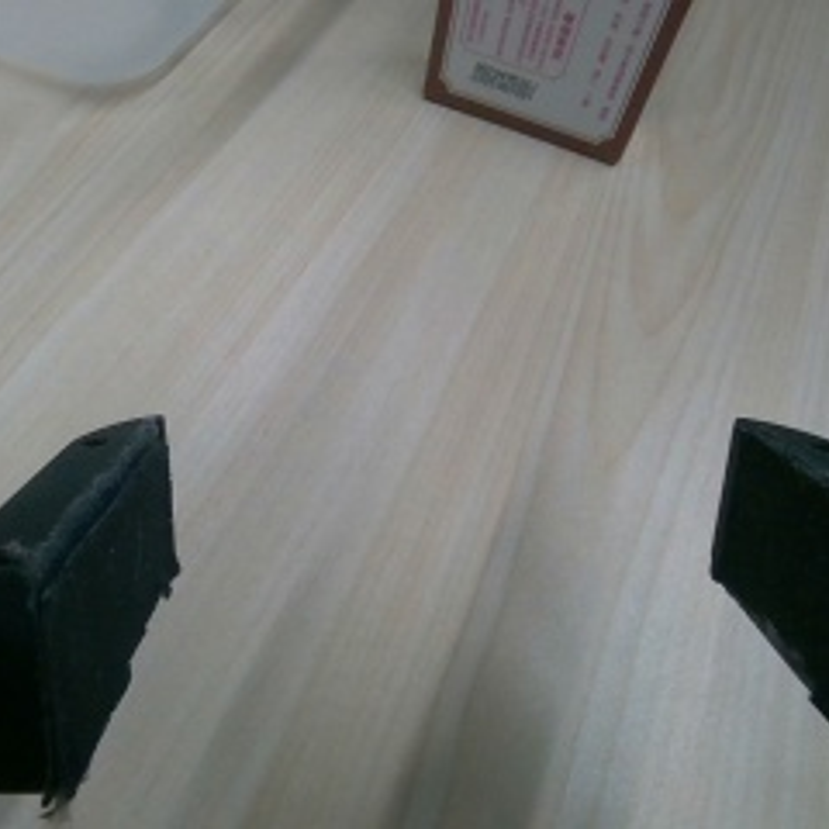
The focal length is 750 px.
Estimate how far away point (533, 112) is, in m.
0.205
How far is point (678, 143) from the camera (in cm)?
21.4
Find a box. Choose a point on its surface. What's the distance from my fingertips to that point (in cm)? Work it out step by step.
Where the fingertips would meet: pixel (444, 464), depth ≈ 11.4 cm
Box: pixel (544, 63), depth ≈ 19.5 cm
Forward = object depth - fingertip depth = 19.5 - 11.4 = 8.1 cm
Right of the fingertips ≈ 3.3 cm
Down from the fingertips ≈ -9.9 cm
Straight-line distance = √(forward² + right² + down²) = √(8.1² + 3.3² + (-9.9)²) = 13.2 cm
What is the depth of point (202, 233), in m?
0.179
